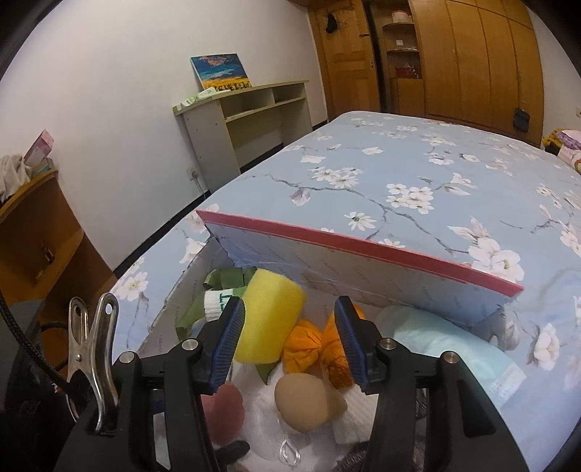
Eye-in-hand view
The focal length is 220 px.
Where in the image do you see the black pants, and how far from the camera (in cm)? The camera can't see the black pants from here.
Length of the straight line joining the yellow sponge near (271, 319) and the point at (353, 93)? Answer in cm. 326.5 cm
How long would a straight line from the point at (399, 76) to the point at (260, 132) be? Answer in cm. 196.8 cm
